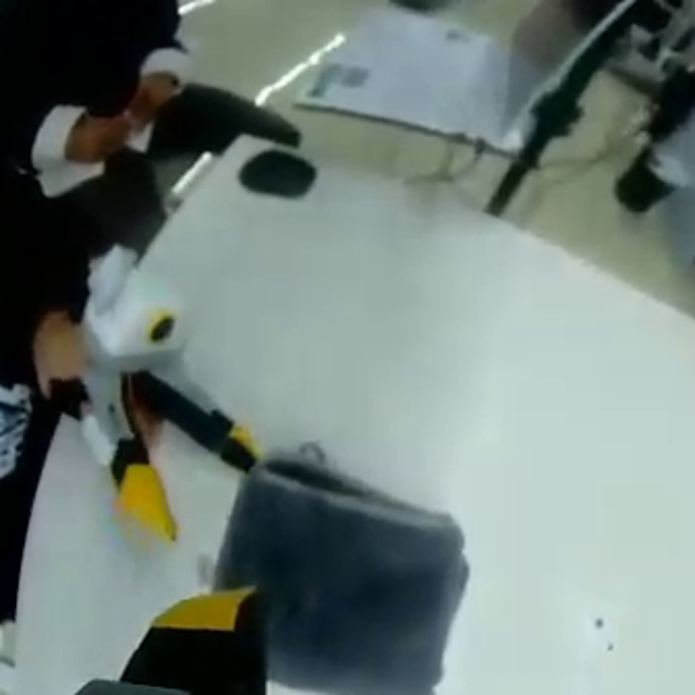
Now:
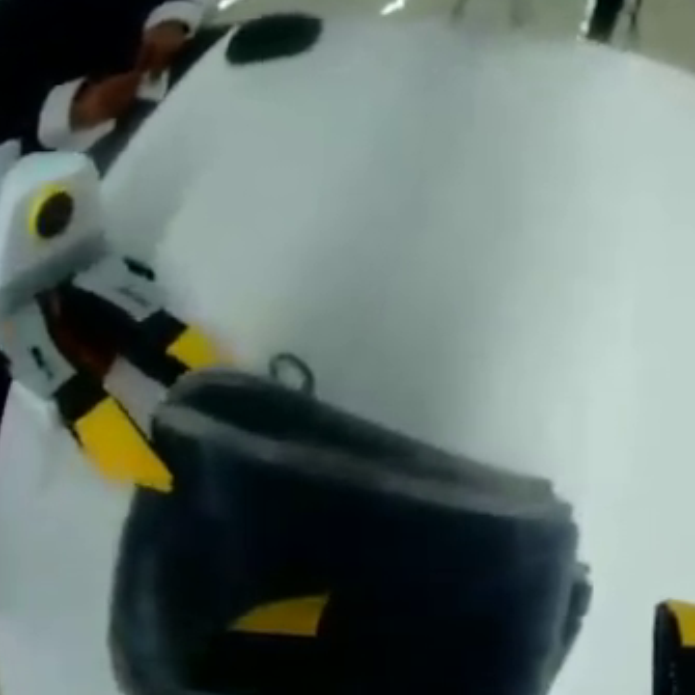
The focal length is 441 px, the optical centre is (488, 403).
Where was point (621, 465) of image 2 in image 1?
[487, 507]
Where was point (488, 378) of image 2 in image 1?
[421, 460]
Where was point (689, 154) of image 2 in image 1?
[549, 316]
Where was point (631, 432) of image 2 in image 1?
[493, 490]
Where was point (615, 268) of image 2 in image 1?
[490, 399]
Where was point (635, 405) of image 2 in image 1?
[496, 477]
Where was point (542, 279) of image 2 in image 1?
[451, 405]
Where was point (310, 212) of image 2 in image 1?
[318, 345]
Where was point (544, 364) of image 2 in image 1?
[450, 453]
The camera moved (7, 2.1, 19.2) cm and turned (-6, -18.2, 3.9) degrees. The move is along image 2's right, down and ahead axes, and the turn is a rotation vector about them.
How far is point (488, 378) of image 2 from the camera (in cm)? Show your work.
Same point in image 1: (421, 460)
Lens distortion: small
Without the rotation = (421, 460) rotated by (6, 18.2, -3.9) degrees = (565, 413)
Disparity in x = 565 − 488 = 77 px
Pixels from centre = 565 − 488 = 77 px
Depth = (focal length × move right − pixels from centre × move ahead) ÷ disparity = (441 × 7 − 77 × 19.2) ÷ 77 = (3087 − 1478.4) ÷ 77 = 1608.6 ÷ 77 = 20.9 cm
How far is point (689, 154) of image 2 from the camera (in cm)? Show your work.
Same point in image 1: (549, 316)
Lens distortion: too large to triangulate
Depth by eye ≈ 26.9 cm
